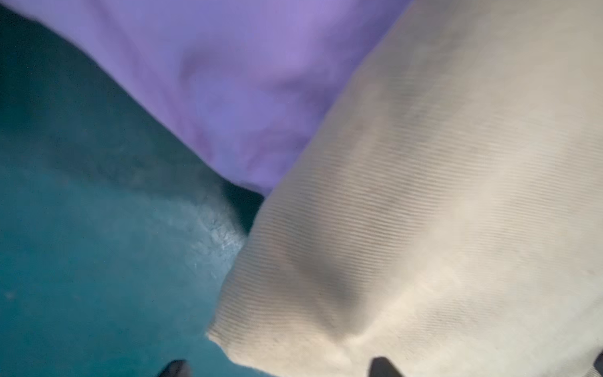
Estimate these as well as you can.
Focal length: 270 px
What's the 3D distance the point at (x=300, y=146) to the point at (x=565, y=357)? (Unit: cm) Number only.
24.8
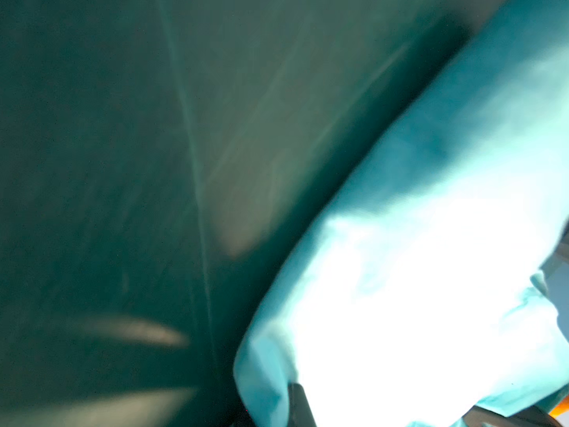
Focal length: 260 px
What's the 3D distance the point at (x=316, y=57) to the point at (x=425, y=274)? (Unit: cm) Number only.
7.9
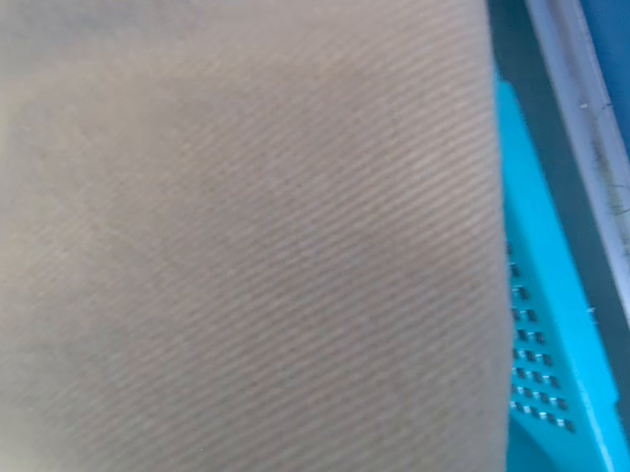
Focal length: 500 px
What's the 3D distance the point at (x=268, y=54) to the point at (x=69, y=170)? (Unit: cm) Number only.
3.8
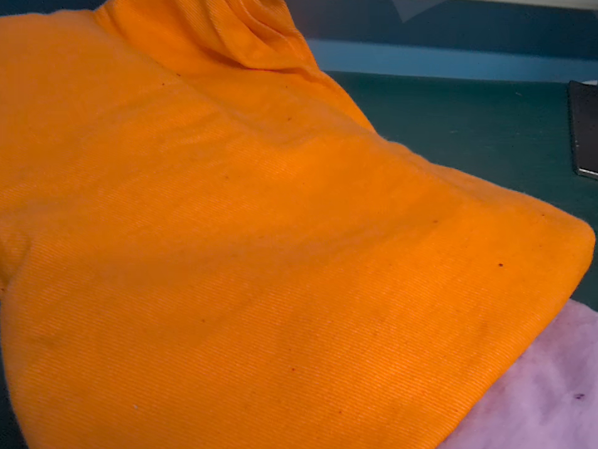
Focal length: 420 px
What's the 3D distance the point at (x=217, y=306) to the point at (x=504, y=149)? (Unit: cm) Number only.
23.3
